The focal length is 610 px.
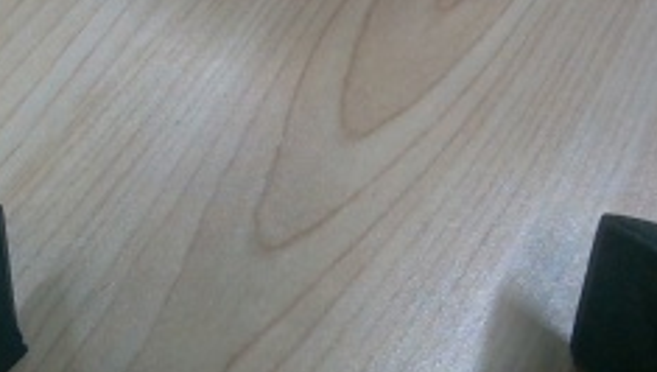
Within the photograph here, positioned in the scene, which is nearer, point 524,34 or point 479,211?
point 479,211

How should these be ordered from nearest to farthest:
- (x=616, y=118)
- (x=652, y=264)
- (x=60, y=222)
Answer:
(x=652, y=264) < (x=60, y=222) < (x=616, y=118)

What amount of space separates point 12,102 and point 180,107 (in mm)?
32

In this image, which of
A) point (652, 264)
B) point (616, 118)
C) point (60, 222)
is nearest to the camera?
point (652, 264)

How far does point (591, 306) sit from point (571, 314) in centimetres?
1.8

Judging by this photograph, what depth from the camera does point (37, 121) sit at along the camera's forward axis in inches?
4.25

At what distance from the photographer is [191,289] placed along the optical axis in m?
0.10

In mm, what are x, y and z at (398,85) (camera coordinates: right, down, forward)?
(13, -20, 123)

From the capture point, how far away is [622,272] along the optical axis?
0.267 feet

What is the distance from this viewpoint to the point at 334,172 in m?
0.11

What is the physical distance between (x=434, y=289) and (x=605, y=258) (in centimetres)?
2.8

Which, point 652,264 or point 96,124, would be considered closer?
point 652,264

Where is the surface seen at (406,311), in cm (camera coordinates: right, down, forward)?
(1.2, 2.1, 10.1)

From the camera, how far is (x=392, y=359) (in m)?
0.10

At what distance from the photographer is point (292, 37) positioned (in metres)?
0.12

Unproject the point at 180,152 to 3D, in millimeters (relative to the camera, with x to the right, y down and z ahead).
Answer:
(-27, -6, 109)

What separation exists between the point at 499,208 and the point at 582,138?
24 mm

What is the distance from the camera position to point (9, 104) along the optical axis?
10.9 cm

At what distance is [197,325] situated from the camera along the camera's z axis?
0.310 feet

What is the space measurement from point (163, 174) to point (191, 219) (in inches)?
0.41

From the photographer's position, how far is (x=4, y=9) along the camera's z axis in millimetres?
119

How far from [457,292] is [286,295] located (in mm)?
28

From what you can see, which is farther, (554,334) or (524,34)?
(524,34)
